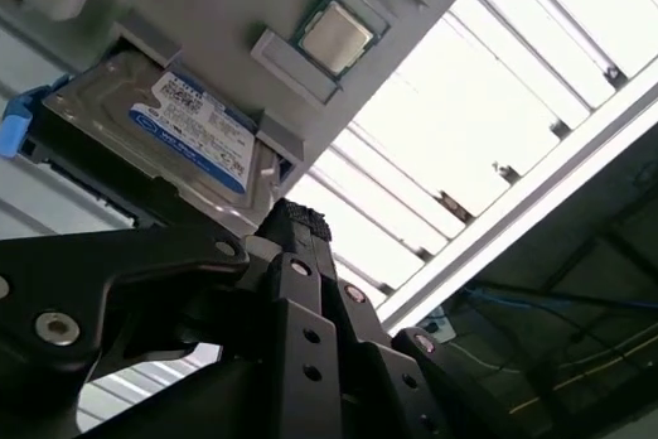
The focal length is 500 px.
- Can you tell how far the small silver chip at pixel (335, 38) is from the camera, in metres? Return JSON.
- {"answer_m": 0.280}
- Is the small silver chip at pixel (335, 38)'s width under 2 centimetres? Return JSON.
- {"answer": false}
